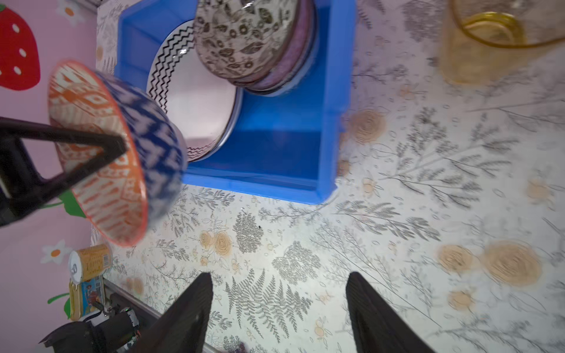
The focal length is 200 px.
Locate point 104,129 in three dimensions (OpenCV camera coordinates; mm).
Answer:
(-151, -35, 171)

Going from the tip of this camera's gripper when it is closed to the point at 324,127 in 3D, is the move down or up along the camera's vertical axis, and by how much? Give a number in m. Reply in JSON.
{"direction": "up", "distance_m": 0.086}

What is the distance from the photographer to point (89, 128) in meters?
0.164

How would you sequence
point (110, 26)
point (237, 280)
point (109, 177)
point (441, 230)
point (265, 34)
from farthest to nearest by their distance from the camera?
point (110, 26), point (237, 280), point (265, 34), point (441, 230), point (109, 177)

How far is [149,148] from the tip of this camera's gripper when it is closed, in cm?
11.5

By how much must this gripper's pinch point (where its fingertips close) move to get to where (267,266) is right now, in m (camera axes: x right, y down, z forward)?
(-0.017, 0.086, 0.214)

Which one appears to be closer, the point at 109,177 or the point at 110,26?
the point at 109,177

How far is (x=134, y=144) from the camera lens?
0.122 metres

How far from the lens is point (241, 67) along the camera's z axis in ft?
0.750

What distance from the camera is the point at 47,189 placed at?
0.471 feet

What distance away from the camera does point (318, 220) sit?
0.272 meters

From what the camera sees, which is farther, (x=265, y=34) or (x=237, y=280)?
(x=237, y=280)

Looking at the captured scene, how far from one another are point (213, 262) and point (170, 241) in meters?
0.123

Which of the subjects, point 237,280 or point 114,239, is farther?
point 237,280

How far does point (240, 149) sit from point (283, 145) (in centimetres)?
7.8

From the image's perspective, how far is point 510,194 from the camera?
0.187 meters

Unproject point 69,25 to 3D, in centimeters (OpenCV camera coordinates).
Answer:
(-60.2, -39.4, 56.7)

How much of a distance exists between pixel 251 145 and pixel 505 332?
1.116ft

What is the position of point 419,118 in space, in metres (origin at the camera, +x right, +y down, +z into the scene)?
(0.155, -0.055, 0.219)

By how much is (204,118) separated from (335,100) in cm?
25.1

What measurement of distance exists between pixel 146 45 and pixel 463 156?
1.603ft

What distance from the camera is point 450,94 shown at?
0.207m

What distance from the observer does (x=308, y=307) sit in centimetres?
27.7

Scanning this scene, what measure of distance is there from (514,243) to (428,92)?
15.8cm

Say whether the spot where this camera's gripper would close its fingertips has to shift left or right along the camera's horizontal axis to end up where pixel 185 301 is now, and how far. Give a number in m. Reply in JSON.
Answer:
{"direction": "left", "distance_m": 0.034}

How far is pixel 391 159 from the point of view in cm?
23.2

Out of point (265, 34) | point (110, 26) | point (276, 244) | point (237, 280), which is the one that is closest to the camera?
point (265, 34)
